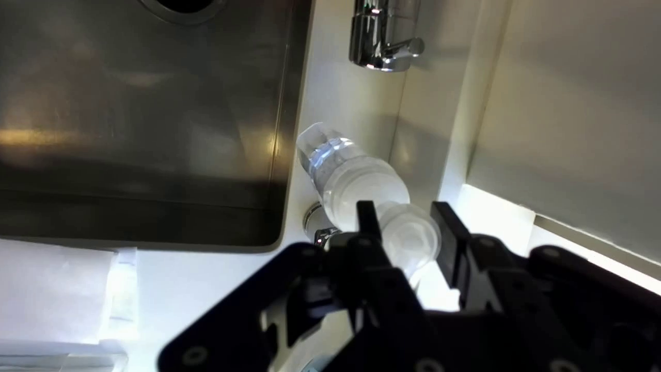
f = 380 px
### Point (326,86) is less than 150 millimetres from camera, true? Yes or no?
No

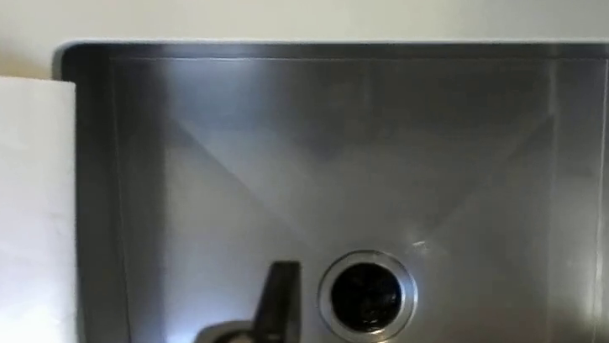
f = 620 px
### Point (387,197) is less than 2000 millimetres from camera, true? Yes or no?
Yes

